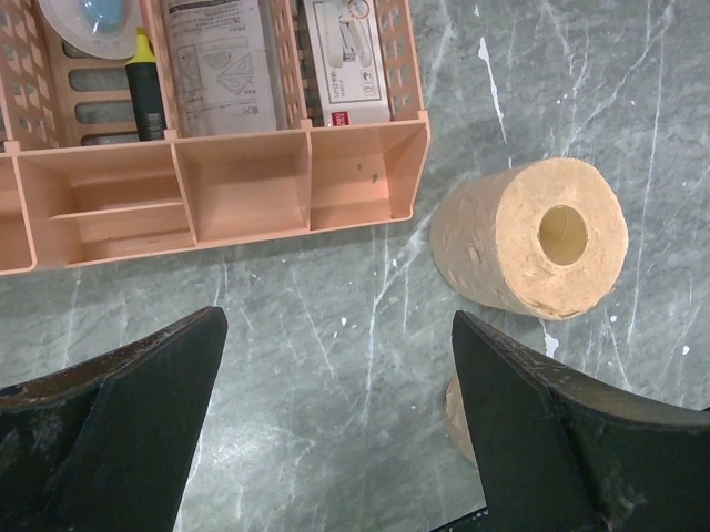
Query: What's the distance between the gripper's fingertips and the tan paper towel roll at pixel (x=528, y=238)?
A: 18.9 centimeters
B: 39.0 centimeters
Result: A
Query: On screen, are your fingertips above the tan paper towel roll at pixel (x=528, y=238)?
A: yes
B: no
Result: B
